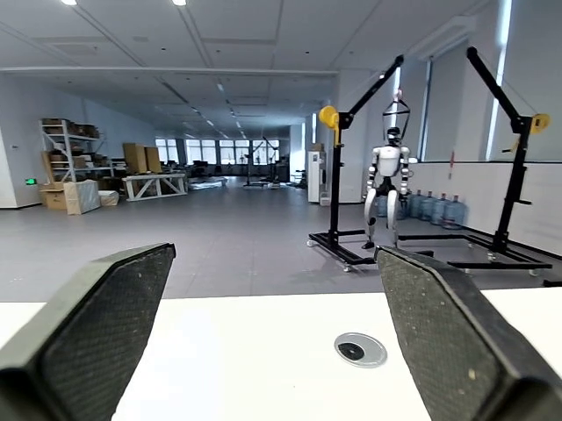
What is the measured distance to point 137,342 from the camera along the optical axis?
2.88 inches

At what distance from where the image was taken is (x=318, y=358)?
297 mm

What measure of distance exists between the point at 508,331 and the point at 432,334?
0.017 meters

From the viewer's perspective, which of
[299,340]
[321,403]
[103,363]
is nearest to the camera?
[103,363]

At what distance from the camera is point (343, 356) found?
300 millimetres

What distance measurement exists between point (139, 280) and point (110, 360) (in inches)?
0.80

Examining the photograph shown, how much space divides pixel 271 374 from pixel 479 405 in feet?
0.849

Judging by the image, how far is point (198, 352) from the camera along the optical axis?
0.309 meters

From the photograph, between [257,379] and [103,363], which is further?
[257,379]

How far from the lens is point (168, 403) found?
0.244 m

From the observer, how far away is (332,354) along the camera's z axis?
11.88 inches

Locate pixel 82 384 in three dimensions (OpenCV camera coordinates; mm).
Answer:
(-39, 30, 52)

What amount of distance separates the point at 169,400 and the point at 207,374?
0.136ft

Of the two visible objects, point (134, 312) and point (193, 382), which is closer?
point (134, 312)

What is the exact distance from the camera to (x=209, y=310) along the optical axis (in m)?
0.389

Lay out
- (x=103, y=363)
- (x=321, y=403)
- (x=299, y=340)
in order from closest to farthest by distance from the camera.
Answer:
1. (x=103, y=363)
2. (x=321, y=403)
3. (x=299, y=340)

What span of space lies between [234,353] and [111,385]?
268 millimetres

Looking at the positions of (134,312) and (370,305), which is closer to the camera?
(134,312)

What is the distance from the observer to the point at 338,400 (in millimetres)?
246

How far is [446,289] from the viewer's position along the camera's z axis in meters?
0.061

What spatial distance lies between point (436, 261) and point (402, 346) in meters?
0.028

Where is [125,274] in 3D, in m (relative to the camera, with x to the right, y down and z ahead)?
(-0.039, 0.011, 0.067)

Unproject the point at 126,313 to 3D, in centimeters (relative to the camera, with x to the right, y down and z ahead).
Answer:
(-3.9, 2.1, 6.8)
